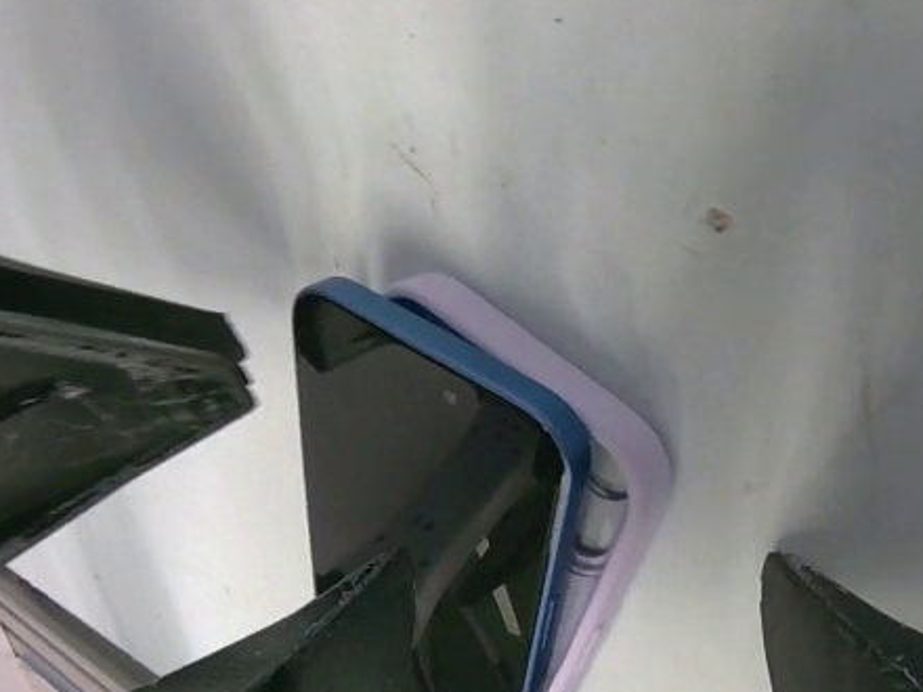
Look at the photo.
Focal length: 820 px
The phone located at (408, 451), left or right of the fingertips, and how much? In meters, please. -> It comes to 0.036 meters to the left.
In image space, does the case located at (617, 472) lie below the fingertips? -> No.
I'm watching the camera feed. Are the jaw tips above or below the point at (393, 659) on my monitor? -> The jaw tips appear above the point at (393, 659) in the shot.
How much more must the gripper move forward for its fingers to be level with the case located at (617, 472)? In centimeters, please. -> About 2.5 centimeters along the axis.
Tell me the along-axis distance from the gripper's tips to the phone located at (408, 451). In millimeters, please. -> Estimated 33 millimeters.
